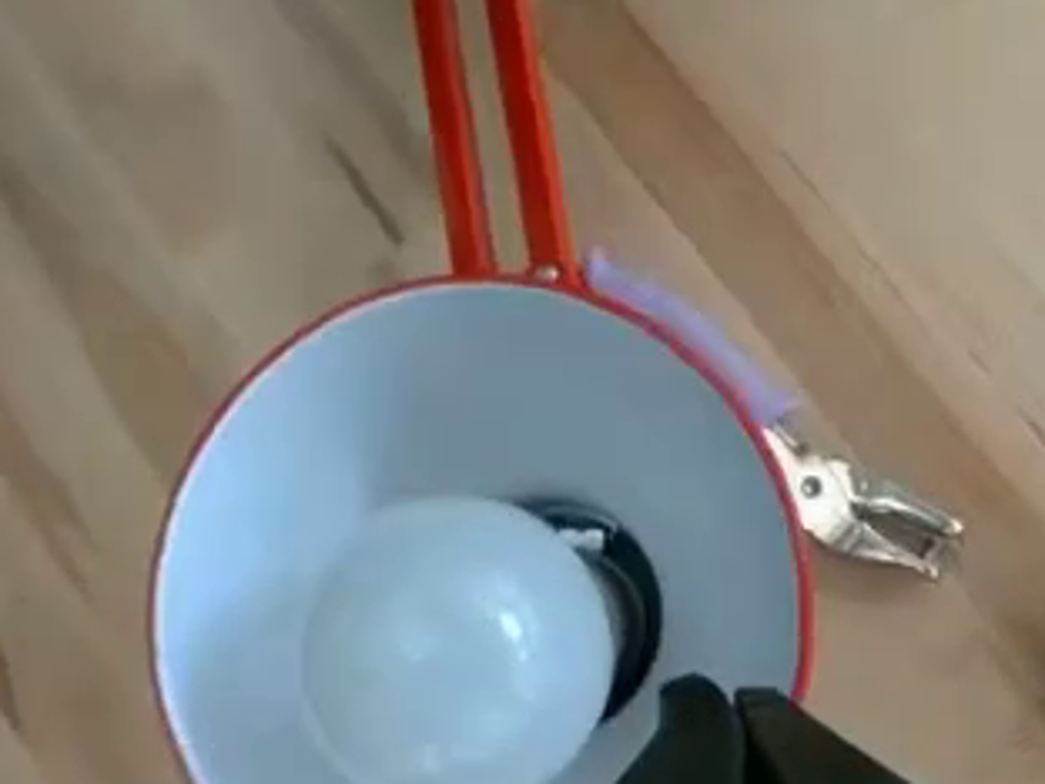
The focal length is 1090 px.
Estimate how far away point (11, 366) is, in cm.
35.4
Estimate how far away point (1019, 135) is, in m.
0.32
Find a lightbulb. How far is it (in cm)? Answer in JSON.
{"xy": [457, 628], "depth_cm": 18.5}
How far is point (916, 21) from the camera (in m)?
0.32
